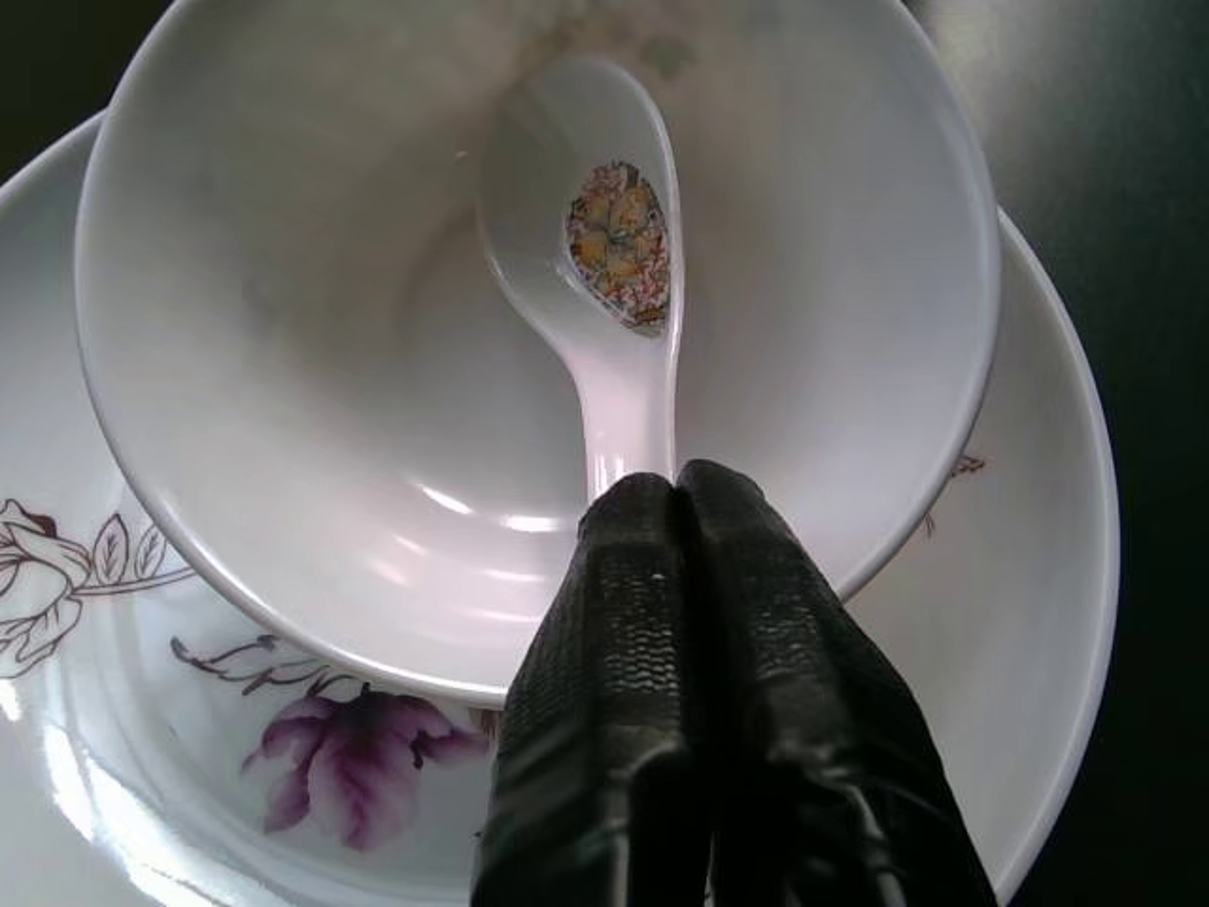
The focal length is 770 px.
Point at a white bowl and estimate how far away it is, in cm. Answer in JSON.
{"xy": [346, 429], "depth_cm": 13.6}
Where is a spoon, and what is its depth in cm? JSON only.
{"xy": [577, 189], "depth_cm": 14.1}
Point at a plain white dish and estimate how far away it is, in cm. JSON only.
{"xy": [127, 735], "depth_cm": 13.1}
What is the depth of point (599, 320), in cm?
13.8
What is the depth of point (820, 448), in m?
0.125
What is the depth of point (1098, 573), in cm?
11.5
